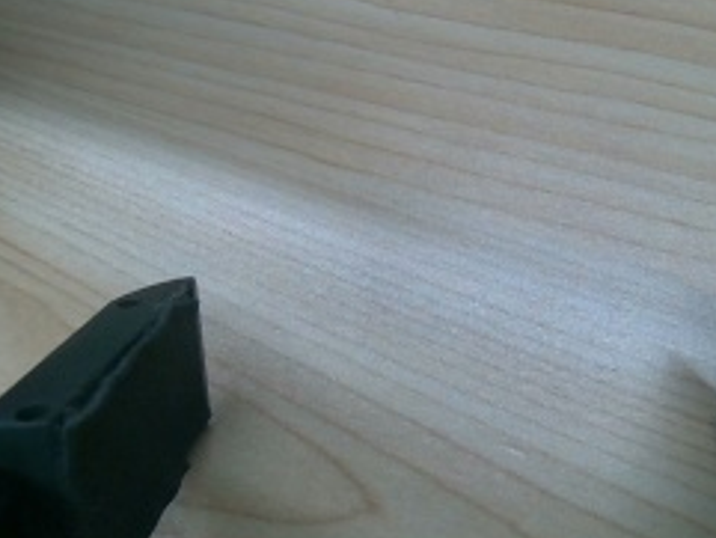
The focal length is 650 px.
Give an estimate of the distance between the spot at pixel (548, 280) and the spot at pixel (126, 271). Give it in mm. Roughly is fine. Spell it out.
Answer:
Seventy-four millimetres
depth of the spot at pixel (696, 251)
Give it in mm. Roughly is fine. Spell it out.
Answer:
One hundred eleven millimetres
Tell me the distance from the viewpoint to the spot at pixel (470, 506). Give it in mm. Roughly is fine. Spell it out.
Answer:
Ninety-four millimetres
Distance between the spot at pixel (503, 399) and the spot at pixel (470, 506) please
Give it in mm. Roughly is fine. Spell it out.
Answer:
Seventeen millimetres
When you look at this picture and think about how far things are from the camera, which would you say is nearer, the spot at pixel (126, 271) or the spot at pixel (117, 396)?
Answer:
The spot at pixel (117, 396)
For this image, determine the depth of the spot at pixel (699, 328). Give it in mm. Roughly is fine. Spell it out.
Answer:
One hundred five millimetres
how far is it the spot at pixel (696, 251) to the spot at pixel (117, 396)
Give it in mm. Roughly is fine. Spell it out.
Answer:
Ninety-seven millimetres
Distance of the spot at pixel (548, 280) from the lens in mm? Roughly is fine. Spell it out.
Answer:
One hundred eleven millimetres
